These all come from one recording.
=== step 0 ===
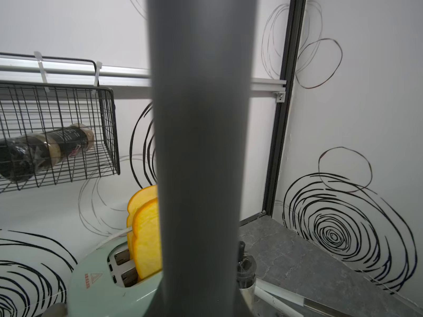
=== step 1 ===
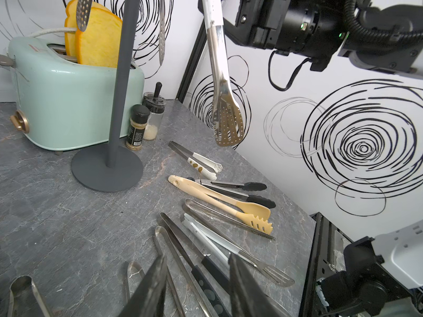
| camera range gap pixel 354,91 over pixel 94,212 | 9.8 inches |
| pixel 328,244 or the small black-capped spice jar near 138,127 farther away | Pixel 328,244 |
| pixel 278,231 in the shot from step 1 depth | 19.2 inches |
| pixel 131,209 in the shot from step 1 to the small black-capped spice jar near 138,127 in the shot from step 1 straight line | 7.0 inches |
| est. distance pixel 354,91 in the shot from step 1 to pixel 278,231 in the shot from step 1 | 16.9 inches |
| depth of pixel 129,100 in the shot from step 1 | 15.2 inches |
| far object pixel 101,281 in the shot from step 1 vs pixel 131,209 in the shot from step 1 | Pixel 131,209 in the shot from step 1 |
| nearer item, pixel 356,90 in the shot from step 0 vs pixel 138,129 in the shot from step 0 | Pixel 138,129 in the shot from step 0 |
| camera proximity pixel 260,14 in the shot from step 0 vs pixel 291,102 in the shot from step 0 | Pixel 260,14 in the shot from step 0 |
